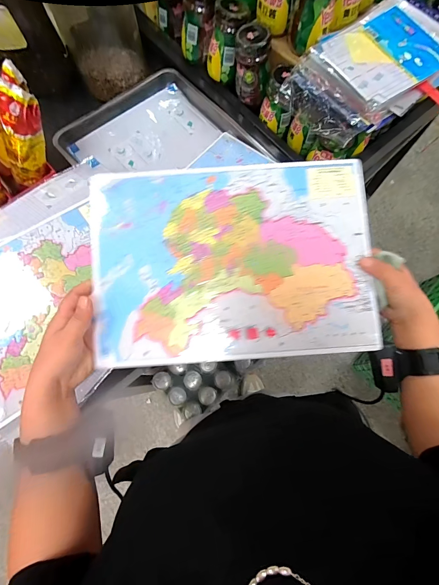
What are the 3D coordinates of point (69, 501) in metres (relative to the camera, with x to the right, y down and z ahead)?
(-0.169, 0.236, 0.327)

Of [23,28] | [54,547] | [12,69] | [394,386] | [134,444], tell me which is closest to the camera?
[54,547]

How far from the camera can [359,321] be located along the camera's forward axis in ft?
1.229

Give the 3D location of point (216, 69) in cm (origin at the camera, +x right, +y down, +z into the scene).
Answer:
(-0.5, -54.9, 72.6)

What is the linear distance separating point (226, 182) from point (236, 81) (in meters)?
0.481

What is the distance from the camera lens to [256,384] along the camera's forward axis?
1.278 m

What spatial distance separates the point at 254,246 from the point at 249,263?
24 mm

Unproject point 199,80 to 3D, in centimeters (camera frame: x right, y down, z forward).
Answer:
(-5.1, -57.0, 79.6)

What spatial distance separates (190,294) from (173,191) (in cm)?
14.4

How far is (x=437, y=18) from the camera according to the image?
624 mm

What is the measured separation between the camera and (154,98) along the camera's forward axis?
0.797 metres

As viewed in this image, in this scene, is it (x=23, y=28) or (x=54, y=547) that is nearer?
(x=54, y=547)

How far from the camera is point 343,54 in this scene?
58.9 centimetres

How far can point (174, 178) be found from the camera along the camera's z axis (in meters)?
0.407

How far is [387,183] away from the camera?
5.112 ft

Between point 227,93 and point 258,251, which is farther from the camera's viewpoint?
point 227,93

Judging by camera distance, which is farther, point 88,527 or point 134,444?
point 134,444

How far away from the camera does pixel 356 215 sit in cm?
39.4

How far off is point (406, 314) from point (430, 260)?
144.3 centimetres

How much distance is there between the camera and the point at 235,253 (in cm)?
38.8

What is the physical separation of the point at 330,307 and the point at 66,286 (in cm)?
41.3

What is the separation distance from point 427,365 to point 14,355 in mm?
596

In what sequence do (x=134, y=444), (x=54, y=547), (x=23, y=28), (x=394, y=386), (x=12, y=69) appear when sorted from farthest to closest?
1. (x=134, y=444)
2. (x=23, y=28)
3. (x=12, y=69)
4. (x=394, y=386)
5. (x=54, y=547)
